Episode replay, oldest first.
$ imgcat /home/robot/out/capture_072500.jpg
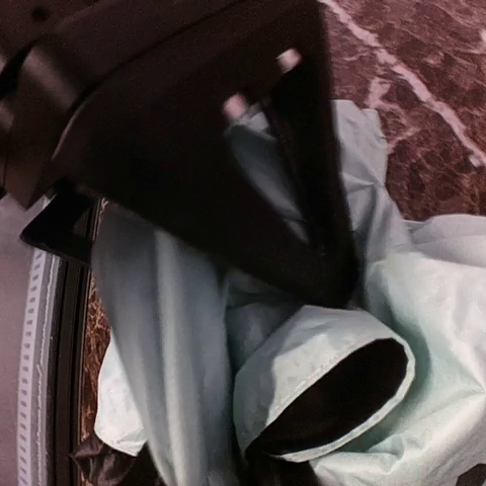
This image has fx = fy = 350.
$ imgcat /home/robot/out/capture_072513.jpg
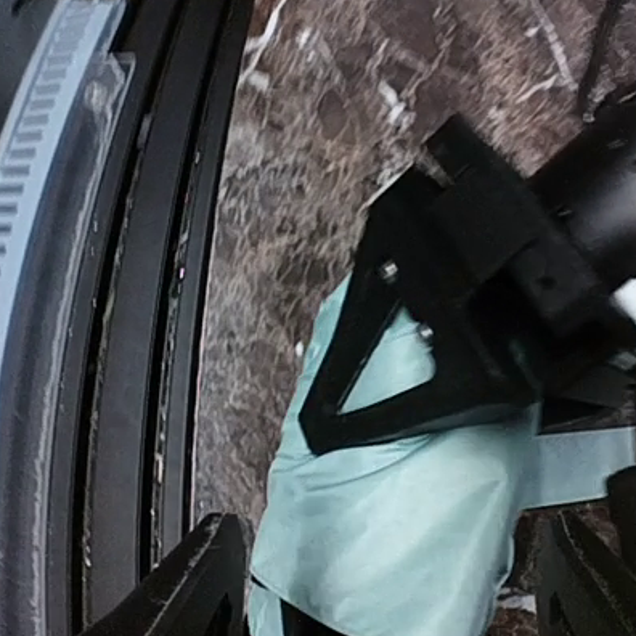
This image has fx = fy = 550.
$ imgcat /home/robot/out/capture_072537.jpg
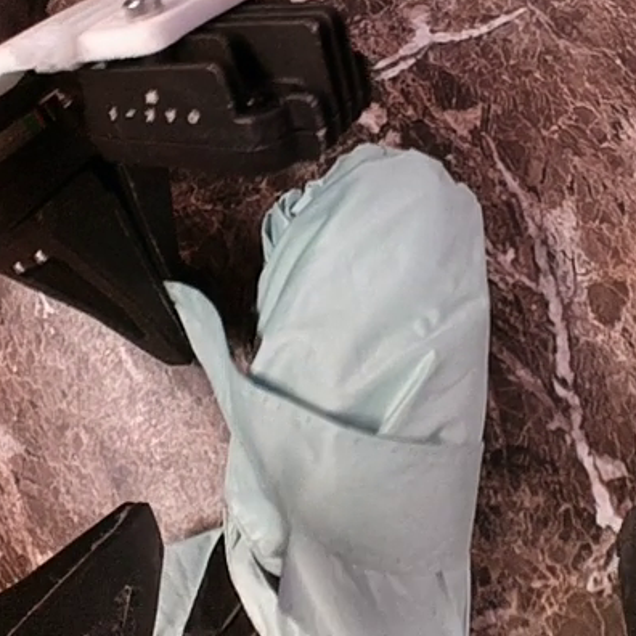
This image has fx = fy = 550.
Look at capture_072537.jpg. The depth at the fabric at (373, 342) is 12.1 centimeters.
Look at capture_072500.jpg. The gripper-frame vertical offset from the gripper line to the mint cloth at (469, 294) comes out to 4.7 centimeters up.
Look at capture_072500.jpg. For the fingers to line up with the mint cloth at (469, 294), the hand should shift 6.1 centimeters to the right.
